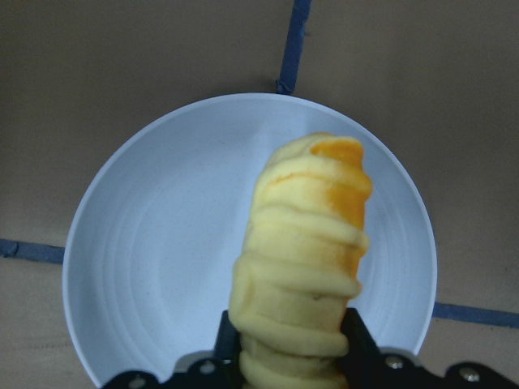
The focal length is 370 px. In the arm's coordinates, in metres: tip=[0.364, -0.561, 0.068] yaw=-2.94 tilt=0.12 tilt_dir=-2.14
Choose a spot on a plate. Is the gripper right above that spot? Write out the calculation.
Plate: at (157, 231)
Going straight down, the gripper lands at: (289, 332)
Gap right in the image: about -0.067 m
Gap up in the image: about 0.039 m
Image right, in the arm's axes = (cos(yaw), sin(yaw)) = (cos(-2.94), sin(-2.94)) = (-0.980, -0.200)
Image up, in the arm's axes = (-sin(yaw), cos(yaw)) = (0.200, -0.980)
Move = gap right * image right + gap up * image up = -0.067 * (-0.980, -0.200) + 0.039 * (0.200, -0.980) = (0.073, -0.025) m
New position = tip + move = (0.364, -0.561) + (0.073, -0.025) = (0.437, -0.586) m
Distance to move = sqrt(0.073^2 + (-0.025)^2) = 0.077 m
Lined up (within 0.02 m)? 0.077 >= 0.02, so no
